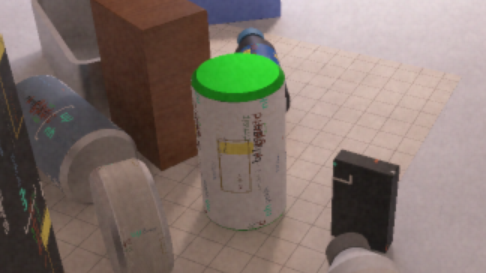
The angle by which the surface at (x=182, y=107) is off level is 90°.
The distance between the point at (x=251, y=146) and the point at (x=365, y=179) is 8cm.
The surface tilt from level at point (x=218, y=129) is 90°.
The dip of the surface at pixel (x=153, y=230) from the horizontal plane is 61°.
